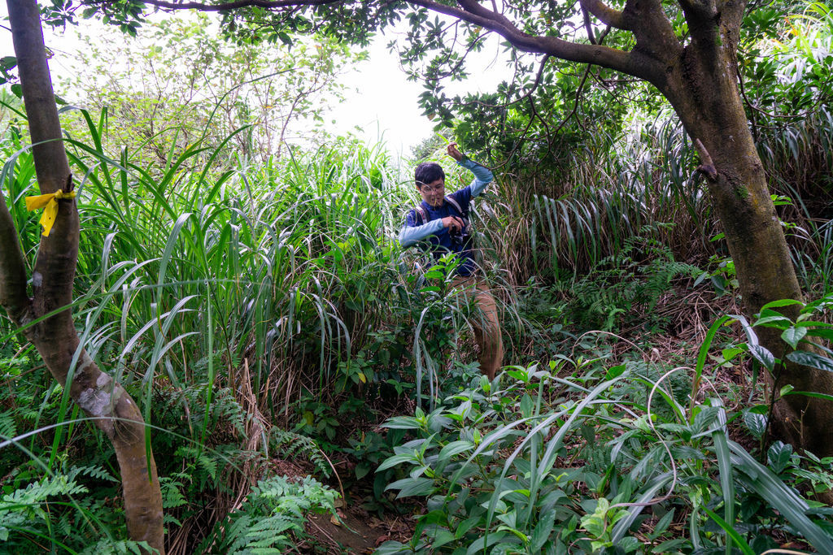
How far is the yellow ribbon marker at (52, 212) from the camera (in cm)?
91.7
